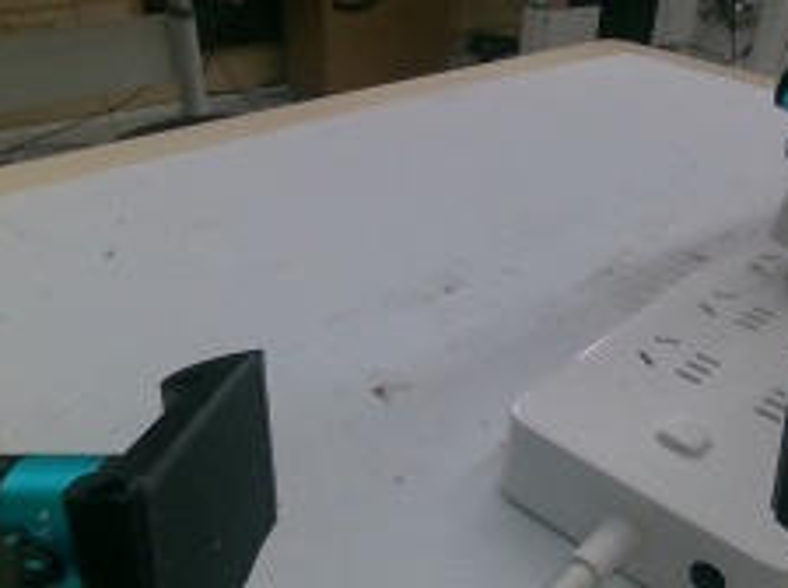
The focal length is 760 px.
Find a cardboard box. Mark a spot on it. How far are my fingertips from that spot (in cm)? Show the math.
Where the fingertips would meet: pixel (523, 442), depth ≈ 11.4 cm
Cardboard box: pixel (362, 15), depth ≈ 248.1 cm
Ahead = object depth − fingertip depth = 248.1 − 11.4 = 236.7 cm
Right of the fingertips ≈ -32.7 cm
Down from the fingertips ≈ -124.1 cm
Straight-line distance = √(ahead² + right² + down²) = √(236.7² + (-32.7)² + (-124.1)²) = 269.3 cm
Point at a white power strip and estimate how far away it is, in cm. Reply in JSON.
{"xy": [646, 428], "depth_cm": 21.0}
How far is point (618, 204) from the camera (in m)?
0.406
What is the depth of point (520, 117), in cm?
51.4
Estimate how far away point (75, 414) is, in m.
0.247
